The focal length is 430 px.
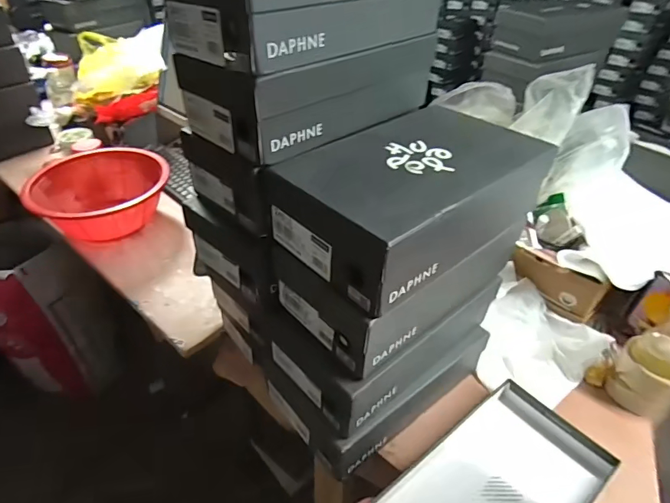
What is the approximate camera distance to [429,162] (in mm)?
474

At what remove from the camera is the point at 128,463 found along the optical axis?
1286 mm

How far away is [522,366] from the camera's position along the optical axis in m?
0.713

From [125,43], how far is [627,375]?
154.9 cm

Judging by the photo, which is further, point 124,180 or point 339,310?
point 124,180

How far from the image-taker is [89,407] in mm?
1343

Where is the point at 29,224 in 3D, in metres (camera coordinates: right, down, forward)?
(-0.933, -0.082, 1.247)

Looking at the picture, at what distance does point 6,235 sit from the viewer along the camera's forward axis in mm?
1255

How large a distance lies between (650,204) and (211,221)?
2.669 feet

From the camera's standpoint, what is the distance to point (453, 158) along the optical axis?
0.482m

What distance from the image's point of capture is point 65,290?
47.74 inches

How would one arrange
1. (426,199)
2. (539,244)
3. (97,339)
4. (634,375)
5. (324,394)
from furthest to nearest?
1. (97,339)
2. (539,244)
3. (634,375)
4. (324,394)
5. (426,199)

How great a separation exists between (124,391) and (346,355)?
1.192 metres

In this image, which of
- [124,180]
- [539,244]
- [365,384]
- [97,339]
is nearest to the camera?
[365,384]

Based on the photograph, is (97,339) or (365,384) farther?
(97,339)

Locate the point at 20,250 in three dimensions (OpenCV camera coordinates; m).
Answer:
(-0.977, -0.003, 1.269)

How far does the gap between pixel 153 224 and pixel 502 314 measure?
2.529ft

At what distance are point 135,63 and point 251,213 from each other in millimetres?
1152

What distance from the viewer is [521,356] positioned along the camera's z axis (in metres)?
0.722

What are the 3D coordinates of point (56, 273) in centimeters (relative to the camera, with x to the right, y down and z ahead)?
(-79.7, 6.1, 117.6)

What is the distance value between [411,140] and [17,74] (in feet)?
4.186

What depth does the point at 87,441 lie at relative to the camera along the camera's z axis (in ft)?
4.274
